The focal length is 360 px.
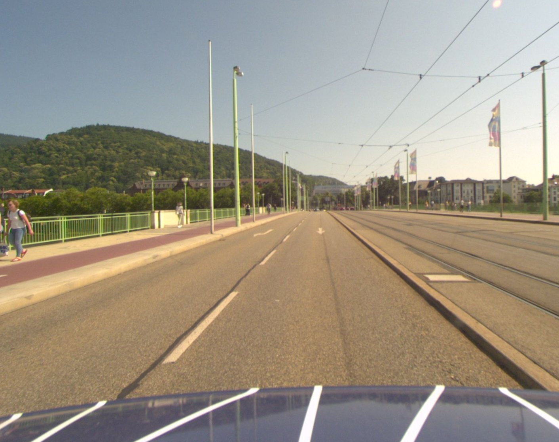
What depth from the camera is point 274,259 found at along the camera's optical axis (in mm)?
11142

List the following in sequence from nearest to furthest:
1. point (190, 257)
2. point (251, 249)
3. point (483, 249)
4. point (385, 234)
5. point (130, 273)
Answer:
point (130, 273), point (483, 249), point (190, 257), point (251, 249), point (385, 234)

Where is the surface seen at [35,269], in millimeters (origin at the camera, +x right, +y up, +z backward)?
(-6144, -1206, -10041)

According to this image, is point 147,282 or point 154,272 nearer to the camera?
point 147,282

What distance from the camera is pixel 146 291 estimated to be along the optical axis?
778cm

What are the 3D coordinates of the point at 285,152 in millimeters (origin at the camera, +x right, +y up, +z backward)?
(1169, 10928, -56866)

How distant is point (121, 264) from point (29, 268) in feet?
7.04

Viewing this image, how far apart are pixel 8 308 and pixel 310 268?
19.3 feet

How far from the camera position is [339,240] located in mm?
15794

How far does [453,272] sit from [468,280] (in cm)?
80

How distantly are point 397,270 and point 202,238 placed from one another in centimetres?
1141

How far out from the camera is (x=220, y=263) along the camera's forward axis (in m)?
11.0

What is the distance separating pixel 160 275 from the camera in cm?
965

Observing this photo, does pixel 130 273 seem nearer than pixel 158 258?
Yes

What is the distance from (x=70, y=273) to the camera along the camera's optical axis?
30.6 feet

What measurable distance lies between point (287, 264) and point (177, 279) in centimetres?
292

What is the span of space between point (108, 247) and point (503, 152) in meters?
29.4

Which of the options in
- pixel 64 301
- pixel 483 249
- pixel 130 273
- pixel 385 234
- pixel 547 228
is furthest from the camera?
pixel 547 228

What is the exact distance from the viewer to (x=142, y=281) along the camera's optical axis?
888cm

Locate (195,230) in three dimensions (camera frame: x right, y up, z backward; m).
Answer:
(-4.81, -0.55, -22.00)

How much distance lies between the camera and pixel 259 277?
28.0 feet

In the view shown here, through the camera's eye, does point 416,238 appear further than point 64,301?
Yes

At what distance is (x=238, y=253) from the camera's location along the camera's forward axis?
13.1 meters
